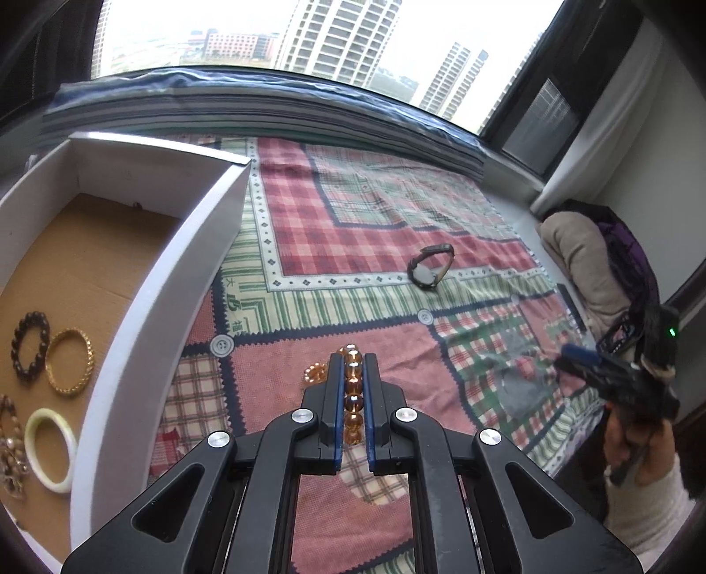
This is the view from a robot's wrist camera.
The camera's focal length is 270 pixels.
**Question:** Camera distance of point (167, 274) (cm)? Round it.
**Answer:** 15 cm

**Question:** Range to point (433, 101) (cm)? Round it.
**Answer:** 68 cm

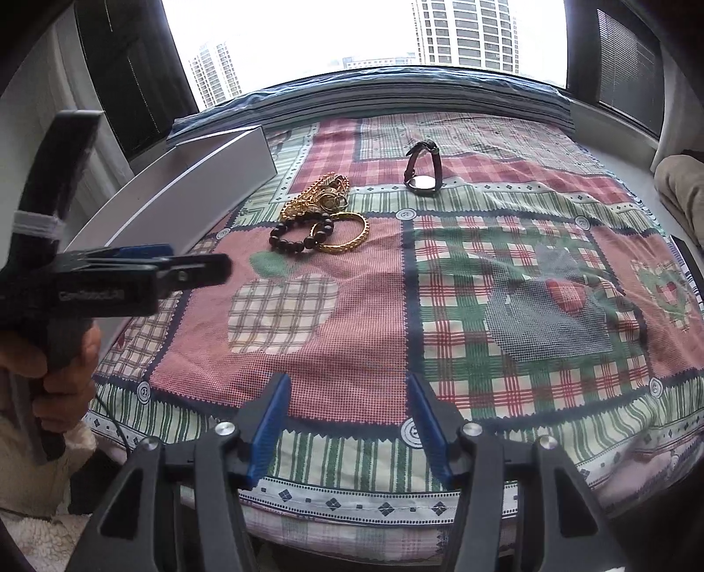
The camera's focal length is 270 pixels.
**Question:** Camera distance of point (529, 196) (cm)? Round it.
**Answer:** 29 cm

**Question:** Range to point (561, 244) (cm)? Round it.
**Answer:** 23 cm

